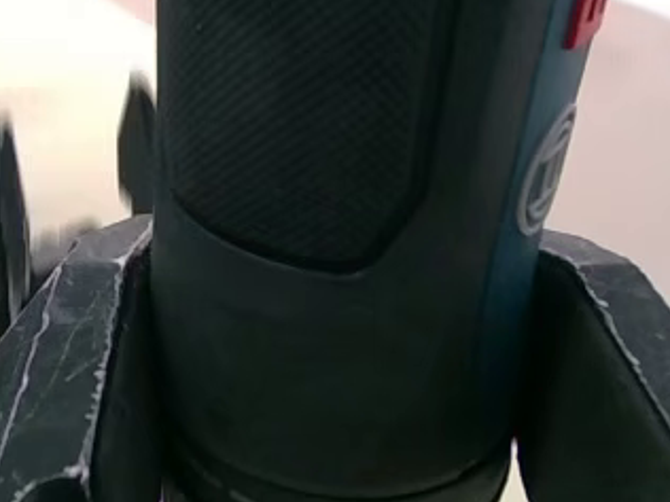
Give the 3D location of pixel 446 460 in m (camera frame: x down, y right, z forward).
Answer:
(0.018, 0.010, 0.078)

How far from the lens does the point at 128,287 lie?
0.076 m

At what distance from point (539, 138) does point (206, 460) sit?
42 millimetres

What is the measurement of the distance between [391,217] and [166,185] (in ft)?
0.064

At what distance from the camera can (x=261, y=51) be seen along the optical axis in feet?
0.192

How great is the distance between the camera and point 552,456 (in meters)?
0.081

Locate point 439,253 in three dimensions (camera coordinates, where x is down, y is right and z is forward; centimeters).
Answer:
(0.0, 0.8, 6.5)

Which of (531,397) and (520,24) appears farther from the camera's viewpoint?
(531,397)

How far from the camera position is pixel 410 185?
61 mm

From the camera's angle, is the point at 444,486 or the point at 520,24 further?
the point at 444,486

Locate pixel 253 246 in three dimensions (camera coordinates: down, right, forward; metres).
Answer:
(0.000, -0.006, 0.065)

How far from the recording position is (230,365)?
0.072 m

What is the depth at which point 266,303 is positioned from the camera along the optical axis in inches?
2.65

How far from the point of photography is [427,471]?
78 millimetres

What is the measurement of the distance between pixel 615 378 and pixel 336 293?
0.023m

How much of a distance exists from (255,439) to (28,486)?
0.073 feet

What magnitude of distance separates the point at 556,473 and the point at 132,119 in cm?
20.6

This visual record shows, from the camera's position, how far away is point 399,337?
68mm

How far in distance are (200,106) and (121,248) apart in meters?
0.024

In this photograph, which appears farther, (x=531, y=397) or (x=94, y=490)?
(x=531, y=397)

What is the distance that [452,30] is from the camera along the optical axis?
0.056 meters
